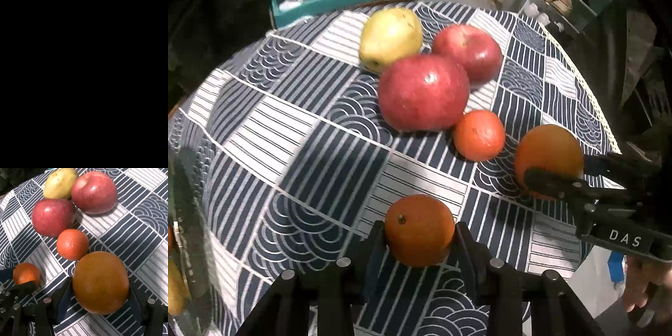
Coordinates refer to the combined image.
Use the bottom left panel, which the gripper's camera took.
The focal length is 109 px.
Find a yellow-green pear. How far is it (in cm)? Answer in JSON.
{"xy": [60, 183], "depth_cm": 15.1}
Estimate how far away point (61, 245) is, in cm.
13.5
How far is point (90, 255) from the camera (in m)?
0.105
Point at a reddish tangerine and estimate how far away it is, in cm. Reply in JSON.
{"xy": [72, 243], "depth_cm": 13.1}
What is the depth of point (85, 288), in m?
0.087
